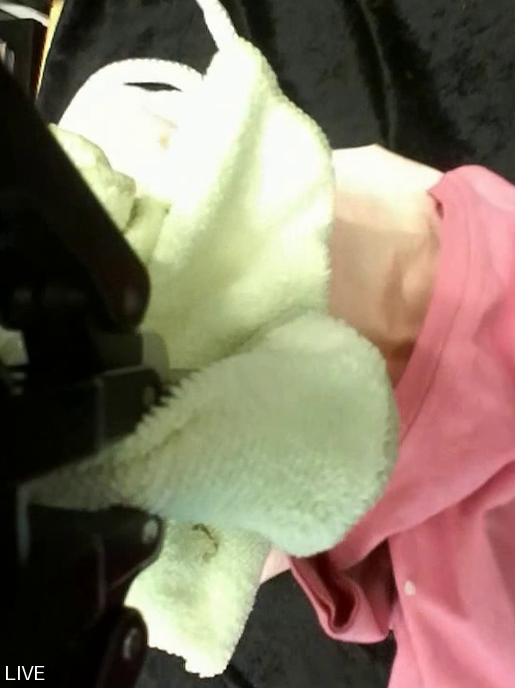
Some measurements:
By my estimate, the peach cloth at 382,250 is 0.293 m from the camera.
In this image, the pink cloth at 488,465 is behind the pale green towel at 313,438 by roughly 0.101 m.
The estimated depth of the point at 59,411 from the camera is 0.096 m.
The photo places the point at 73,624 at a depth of 0.102 m.
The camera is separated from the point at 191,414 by 0.136 m.
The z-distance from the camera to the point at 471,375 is 0.259 m.
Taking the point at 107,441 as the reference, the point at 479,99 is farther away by 0.234 m.
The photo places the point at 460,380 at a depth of 0.258 m.
